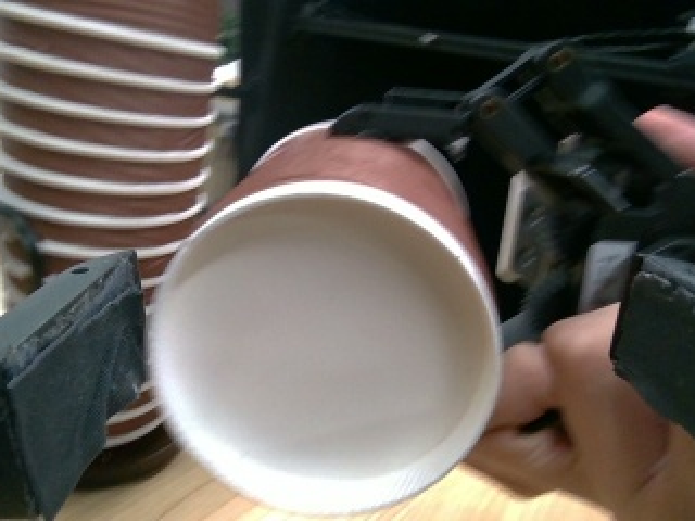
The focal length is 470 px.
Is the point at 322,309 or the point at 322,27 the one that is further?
the point at 322,27

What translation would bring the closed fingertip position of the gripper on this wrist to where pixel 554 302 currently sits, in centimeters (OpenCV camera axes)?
(6.3, 1.2, 4.7)

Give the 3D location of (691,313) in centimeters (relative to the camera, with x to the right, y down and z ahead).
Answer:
(6.2, 1.0, 8.7)

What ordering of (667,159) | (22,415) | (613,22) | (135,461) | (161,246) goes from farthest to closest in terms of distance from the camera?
(613,22)
(135,461)
(161,246)
(667,159)
(22,415)

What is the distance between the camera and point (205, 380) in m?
0.075

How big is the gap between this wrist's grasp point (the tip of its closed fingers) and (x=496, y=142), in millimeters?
53

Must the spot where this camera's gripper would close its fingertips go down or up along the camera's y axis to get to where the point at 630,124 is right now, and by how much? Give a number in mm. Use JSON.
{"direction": "up", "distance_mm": 37}

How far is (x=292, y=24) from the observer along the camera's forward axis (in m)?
1.291

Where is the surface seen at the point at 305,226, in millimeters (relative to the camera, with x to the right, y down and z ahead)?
(-6, -5, 67)

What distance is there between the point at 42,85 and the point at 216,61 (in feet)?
0.219

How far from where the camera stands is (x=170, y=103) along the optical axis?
7.01 inches

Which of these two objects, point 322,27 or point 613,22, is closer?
point 613,22

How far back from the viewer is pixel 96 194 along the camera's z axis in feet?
0.577

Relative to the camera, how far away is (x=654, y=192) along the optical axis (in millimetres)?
130

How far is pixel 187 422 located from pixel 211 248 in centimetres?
2.9

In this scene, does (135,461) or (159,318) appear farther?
(135,461)

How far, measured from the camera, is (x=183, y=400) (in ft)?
0.245

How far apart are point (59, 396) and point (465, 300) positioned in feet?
0.219

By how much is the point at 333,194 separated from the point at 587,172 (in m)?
0.094

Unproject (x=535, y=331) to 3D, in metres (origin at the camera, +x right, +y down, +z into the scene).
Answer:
(0.061, 0.023, 0.154)

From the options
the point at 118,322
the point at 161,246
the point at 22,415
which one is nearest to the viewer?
the point at 22,415

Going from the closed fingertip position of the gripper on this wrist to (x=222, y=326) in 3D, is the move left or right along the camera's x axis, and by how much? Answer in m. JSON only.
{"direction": "left", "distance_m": 0.025}

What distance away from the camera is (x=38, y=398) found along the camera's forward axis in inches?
2.74

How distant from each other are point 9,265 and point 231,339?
16.9 cm

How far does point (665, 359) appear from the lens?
93mm

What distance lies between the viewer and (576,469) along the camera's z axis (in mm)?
124

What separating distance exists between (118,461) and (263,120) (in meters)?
1.441
